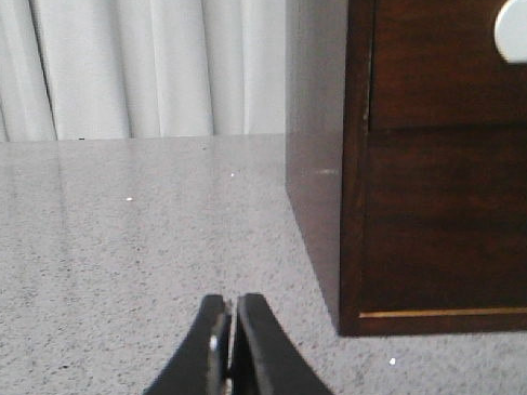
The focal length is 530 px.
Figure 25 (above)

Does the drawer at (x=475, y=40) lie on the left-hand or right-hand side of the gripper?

right

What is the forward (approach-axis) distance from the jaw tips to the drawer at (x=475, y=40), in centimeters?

16.1

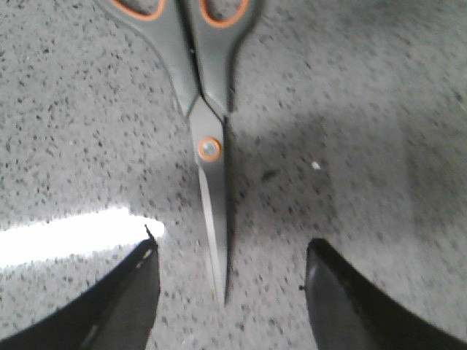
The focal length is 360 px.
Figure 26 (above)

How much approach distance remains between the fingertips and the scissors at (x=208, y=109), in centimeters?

6.7

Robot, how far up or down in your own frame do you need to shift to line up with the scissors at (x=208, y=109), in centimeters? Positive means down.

-3.8

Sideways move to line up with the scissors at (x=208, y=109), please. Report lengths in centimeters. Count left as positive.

1.3

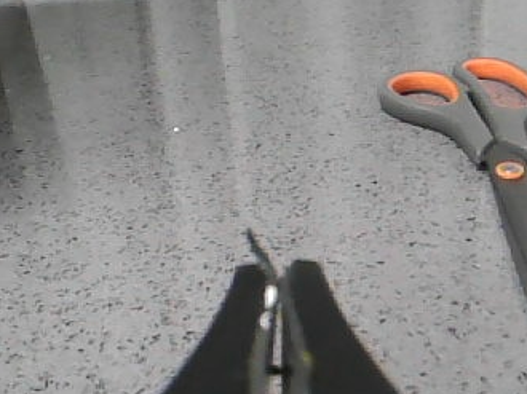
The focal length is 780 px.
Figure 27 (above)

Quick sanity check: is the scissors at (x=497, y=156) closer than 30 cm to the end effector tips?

Yep.

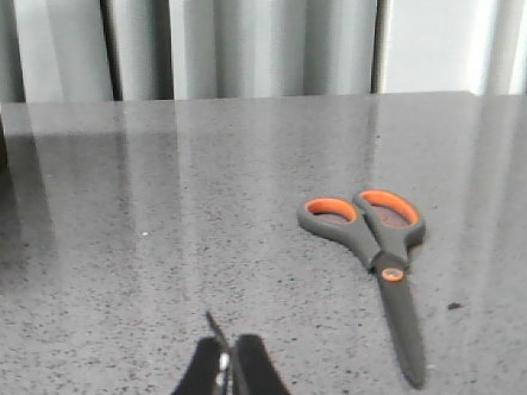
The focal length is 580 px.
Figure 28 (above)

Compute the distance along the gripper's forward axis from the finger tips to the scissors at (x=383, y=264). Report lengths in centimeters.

18.8

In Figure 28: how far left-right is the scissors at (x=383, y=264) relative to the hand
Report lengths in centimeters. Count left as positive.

-8.3

